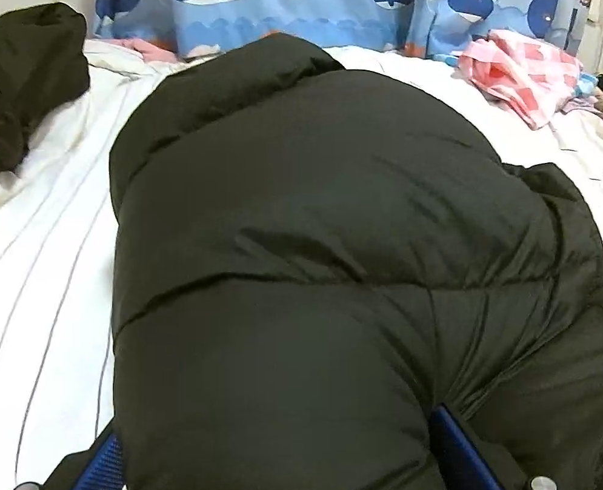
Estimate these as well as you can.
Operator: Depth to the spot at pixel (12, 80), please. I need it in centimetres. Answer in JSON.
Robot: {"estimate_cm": 43.1}
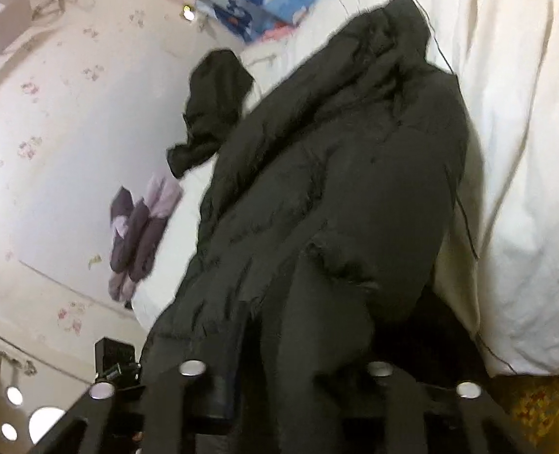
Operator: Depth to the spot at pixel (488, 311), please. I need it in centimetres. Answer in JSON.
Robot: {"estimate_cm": 15.2}
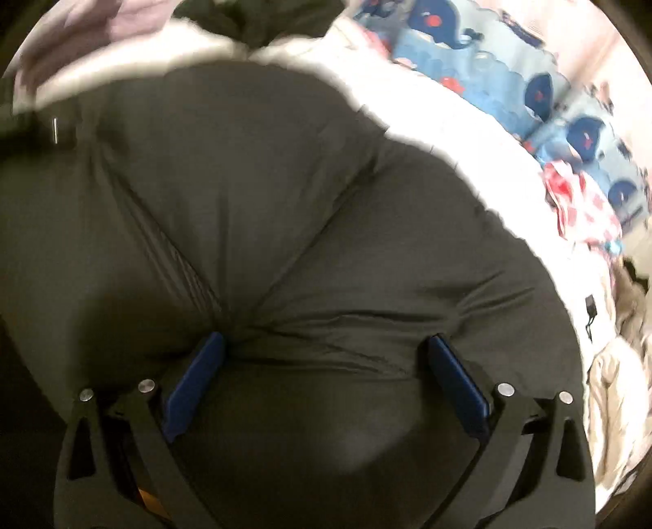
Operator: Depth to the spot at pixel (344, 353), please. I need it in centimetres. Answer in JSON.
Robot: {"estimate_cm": 11.3}
